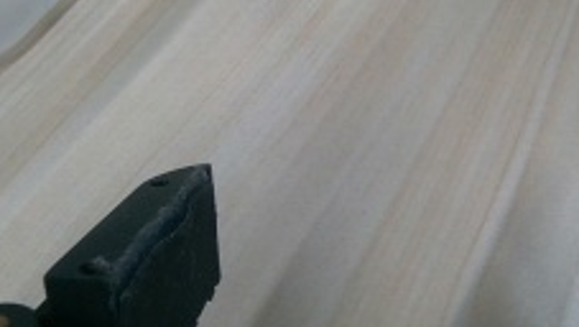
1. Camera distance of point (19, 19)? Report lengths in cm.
15.8 centimetres
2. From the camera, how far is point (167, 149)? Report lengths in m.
0.144 metres
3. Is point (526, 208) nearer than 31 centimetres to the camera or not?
yes
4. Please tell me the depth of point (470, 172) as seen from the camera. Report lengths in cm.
13.5 centimetres
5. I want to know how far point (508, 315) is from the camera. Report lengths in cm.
11.8 centimetres
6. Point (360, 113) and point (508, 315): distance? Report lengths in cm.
6.2 centimetres
